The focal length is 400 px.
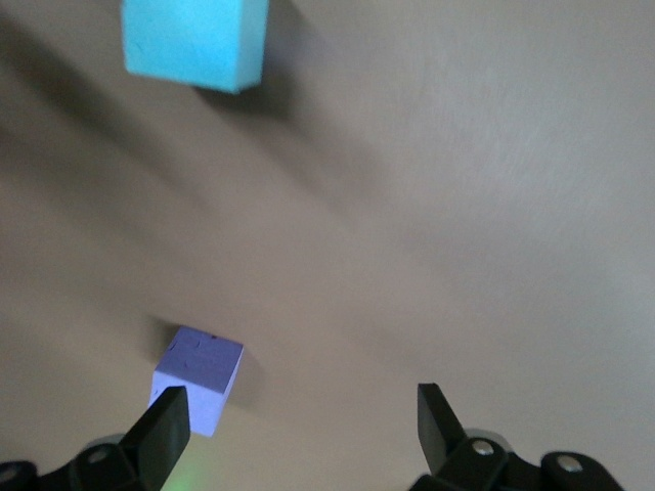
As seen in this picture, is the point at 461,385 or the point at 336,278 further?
the point at 461,385

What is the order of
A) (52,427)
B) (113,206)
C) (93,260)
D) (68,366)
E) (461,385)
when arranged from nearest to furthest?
(113,206) → (93,260) → (461,385) → (68,366) → (52,427)

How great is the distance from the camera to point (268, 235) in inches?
12.24

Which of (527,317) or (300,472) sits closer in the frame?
(527,317)

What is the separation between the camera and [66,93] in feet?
0.886

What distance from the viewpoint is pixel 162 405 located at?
13.1 centimetres

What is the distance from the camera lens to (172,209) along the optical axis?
306mm

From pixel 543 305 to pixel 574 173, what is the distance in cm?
11.2

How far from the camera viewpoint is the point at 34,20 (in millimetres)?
250

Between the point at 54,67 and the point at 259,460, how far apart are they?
422 millimetres

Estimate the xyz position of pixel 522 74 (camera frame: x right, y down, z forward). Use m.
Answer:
(0.119, -0.107, 0.243)

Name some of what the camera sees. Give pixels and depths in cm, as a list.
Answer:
- purple block (200,380): 32.0 cm

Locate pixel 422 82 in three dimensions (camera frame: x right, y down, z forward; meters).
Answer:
(0.058, -0.104, 0.250)

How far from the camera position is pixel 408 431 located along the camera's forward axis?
1.332ft

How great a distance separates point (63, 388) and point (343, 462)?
310 mm

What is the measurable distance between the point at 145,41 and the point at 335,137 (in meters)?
0.125

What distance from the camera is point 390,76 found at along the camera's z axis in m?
0.250

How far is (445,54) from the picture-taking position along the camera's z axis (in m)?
0.241
